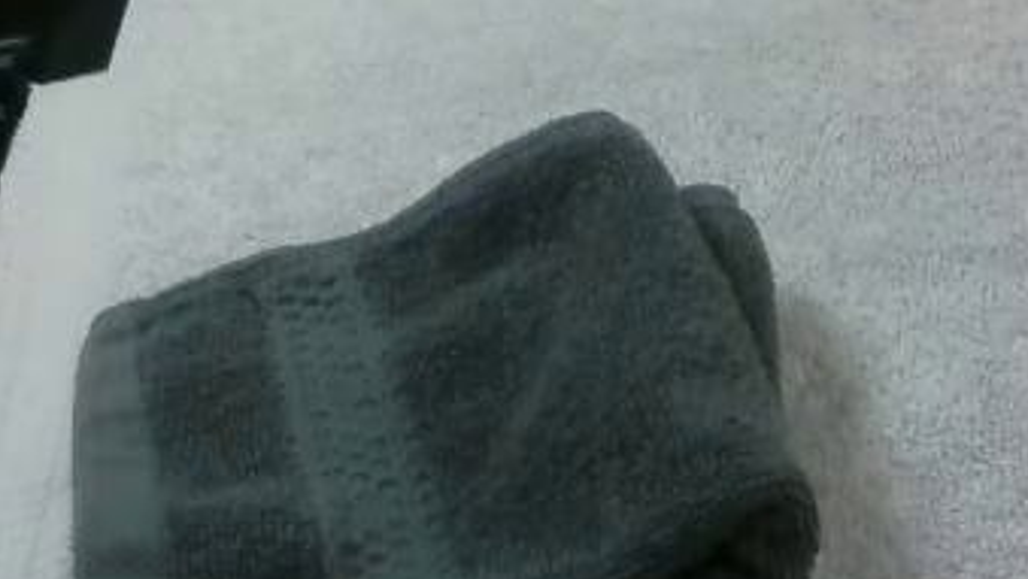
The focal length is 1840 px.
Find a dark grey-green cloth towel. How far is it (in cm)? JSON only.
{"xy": [435, 477], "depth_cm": 39.0}
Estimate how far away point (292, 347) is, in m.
0.41
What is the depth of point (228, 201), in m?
0.53
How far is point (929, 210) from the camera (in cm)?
46.8
